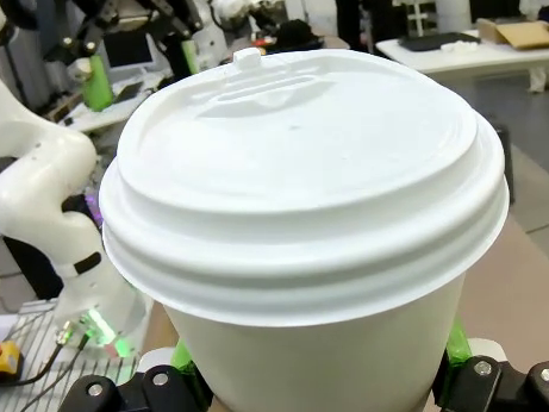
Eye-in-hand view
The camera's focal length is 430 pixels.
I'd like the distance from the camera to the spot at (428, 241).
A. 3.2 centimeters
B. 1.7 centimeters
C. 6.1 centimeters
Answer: C
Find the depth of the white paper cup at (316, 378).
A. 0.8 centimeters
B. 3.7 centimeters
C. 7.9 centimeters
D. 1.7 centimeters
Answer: C
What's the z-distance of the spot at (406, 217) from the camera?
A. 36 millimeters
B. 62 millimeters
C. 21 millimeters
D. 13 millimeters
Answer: B
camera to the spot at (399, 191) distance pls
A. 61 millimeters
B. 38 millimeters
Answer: A
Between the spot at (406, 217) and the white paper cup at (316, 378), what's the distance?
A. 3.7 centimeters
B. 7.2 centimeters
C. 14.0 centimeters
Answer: A
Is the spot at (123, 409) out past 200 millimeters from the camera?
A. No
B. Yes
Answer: A
